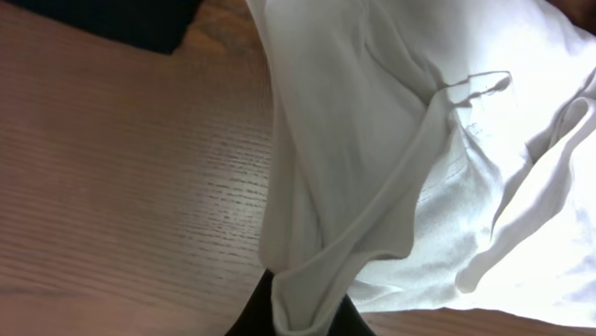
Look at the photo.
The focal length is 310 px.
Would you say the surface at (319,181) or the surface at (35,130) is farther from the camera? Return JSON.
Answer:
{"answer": "surface at (35,130)"}
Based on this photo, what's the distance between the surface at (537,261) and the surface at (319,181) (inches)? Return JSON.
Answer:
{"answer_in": 5.6}
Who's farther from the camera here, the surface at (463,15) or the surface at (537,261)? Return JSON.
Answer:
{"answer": "surface at (537,261)"}
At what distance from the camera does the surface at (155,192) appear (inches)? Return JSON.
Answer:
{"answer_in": 7.7}
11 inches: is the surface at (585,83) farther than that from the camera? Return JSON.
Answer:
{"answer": false}
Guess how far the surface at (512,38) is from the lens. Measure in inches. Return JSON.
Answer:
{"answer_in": 5.9}
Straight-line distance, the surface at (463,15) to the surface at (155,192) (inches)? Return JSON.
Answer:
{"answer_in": 7.9}
